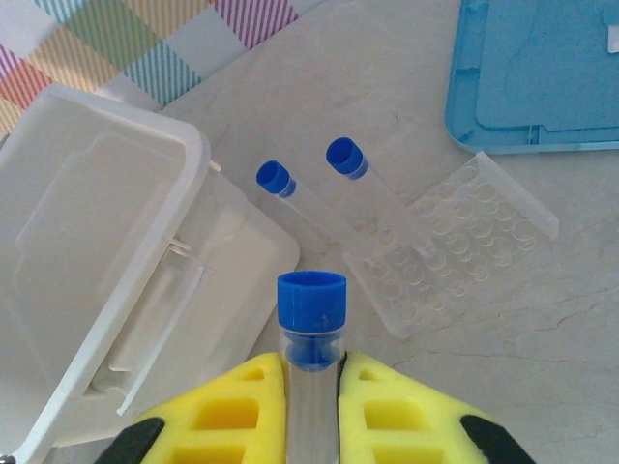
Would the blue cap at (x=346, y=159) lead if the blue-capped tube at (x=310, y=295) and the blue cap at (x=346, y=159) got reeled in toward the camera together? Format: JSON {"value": "no"}
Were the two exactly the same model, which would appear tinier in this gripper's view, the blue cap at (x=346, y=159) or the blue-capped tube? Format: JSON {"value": "the blue cap"}
